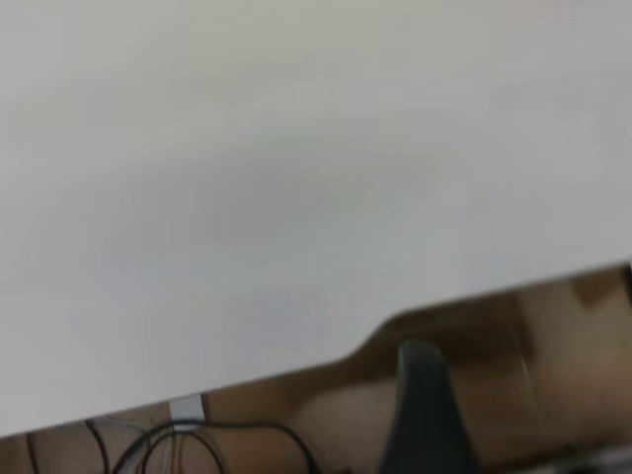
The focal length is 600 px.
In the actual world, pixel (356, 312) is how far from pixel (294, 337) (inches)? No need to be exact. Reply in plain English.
In the real scene, pixel (356, 312) and pixel (294, 337) are separated by 2 in, point to point.
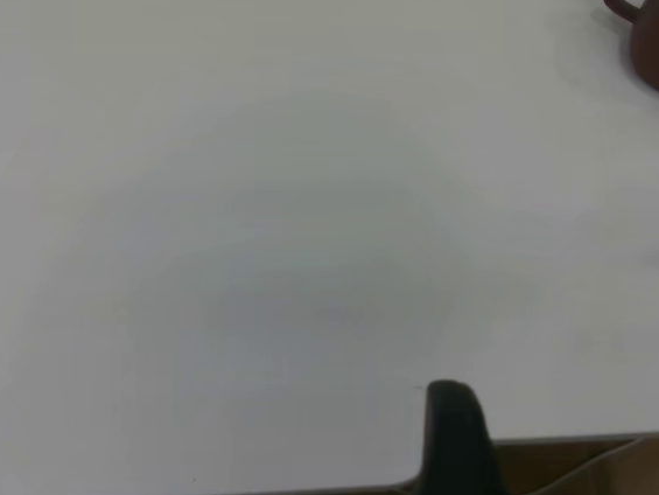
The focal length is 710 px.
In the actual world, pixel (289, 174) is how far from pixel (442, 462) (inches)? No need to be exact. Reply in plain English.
In the real scene, pixel (289, 174) and pixel (442, 462) are separated by 18 in, point to point.
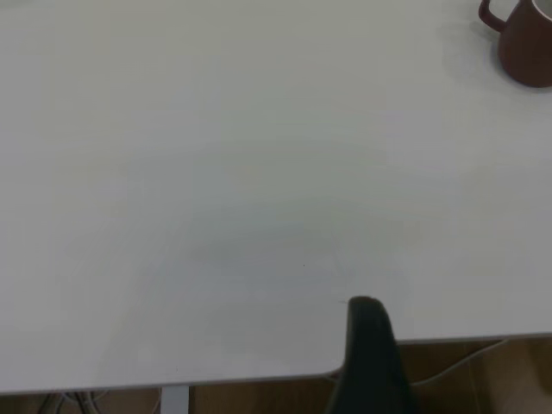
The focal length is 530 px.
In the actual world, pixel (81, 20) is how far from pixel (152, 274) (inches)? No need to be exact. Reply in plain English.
In the real scene, pixel (81, 20) and pixel (152, 274) are separated by 13 in, point to point.
